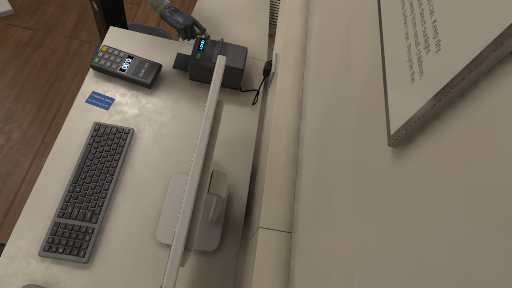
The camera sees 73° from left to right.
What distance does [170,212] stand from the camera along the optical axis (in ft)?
3.468

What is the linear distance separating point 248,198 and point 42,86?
148.0 cm

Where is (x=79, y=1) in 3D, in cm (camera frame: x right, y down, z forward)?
(-129.2, -104.3, 253.1)

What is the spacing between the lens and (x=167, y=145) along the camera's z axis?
117.3 cm

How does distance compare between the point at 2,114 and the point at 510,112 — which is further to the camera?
the point at 2,114

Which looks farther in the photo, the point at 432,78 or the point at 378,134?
the point at 378,134

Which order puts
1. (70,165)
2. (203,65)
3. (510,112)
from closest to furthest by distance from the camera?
1. (510,112)
2. (70,165)
3. (203,65)

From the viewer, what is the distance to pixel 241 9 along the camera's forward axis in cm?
155.0

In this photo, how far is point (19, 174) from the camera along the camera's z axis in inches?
74.07

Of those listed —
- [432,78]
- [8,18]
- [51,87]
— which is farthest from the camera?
[8,18]

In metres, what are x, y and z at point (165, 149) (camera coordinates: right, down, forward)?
(-0.305, 0.019, 1.164)

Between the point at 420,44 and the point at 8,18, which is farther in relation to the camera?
the point at 8,18

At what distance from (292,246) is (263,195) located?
0.135m

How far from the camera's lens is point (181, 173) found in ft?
3.724

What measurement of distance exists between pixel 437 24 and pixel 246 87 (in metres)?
1.029

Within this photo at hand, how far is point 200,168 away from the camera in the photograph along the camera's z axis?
69.8cm

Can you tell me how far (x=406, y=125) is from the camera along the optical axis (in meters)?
0.371

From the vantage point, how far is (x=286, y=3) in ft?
3.852

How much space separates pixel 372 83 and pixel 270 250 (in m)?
0.438

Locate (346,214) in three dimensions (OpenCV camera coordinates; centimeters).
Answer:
(13.4, 10.4, 51.1)

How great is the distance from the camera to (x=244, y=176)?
1.172m

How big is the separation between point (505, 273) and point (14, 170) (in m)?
2.224

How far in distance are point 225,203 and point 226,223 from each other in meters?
0.062
